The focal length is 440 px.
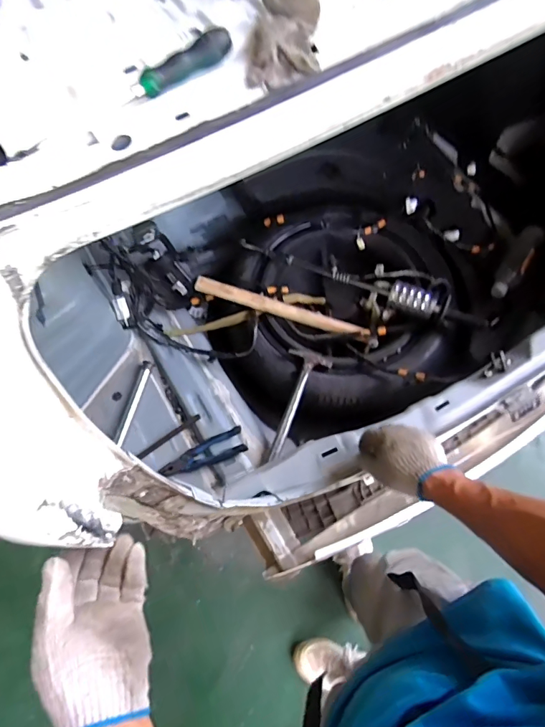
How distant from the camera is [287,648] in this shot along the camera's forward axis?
3.901 ft

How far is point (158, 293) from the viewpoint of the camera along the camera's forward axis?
100.9 cm

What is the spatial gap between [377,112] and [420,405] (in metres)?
0.45

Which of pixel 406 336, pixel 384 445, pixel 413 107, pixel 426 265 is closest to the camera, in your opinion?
pixel 384 445

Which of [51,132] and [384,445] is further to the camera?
[384,445]

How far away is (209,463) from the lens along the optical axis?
908mm

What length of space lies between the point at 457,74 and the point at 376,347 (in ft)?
1.88

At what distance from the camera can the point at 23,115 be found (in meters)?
0.49

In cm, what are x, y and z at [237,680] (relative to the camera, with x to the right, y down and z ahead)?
(-9.5, 84.6, 116.2)

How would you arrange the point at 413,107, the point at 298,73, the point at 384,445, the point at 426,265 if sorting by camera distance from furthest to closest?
the point at 413,107
the point at 426,265
the point at 384,445
the point at 298,73

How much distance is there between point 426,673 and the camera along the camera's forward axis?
0.39 m

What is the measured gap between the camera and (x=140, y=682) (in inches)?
13.93

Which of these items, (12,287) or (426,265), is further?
(426,265)

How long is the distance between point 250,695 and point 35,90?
1.37m

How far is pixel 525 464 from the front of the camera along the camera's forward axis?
4.607 feet

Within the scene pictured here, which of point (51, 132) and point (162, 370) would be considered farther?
point (162, 370)

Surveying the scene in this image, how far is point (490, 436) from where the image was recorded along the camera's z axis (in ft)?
2.92

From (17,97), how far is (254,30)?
0.29 m

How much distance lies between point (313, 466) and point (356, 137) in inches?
38.86

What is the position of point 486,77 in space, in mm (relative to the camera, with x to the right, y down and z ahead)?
(531, -711, 1082)

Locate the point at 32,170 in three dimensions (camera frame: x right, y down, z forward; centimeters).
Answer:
(-25.1, -20.3, 45.7)

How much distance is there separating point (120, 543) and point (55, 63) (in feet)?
1.83

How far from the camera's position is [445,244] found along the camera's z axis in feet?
3.55
